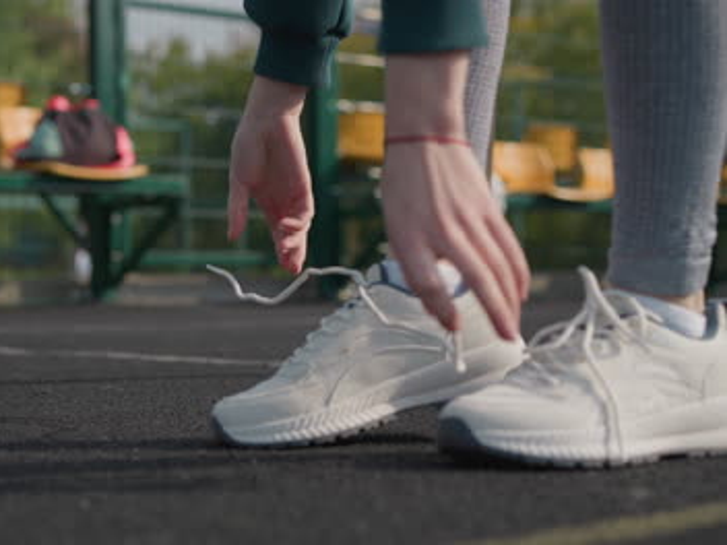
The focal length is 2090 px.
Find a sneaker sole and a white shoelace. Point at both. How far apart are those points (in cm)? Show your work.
Sneaker sole: at (352, 415), depth ≈ 173.8 cm
White shoelace: at (362, 294), depth ≈ 176.6 cm
Offset in the image plane ≈ 10.1 cm
Depth offset = 176.6 − 173.8 = 2.8 cm
Straight-line distance = √(offset in the image plane² + depth offset²) = √(10.1² + 2.8²) = 10.5 cm
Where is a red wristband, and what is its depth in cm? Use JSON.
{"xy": [424, 139], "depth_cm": 143.0}
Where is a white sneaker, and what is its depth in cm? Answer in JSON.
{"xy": [366, 370], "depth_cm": 174.9}
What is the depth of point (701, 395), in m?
1.693
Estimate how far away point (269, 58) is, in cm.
176.0
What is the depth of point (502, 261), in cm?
140.9
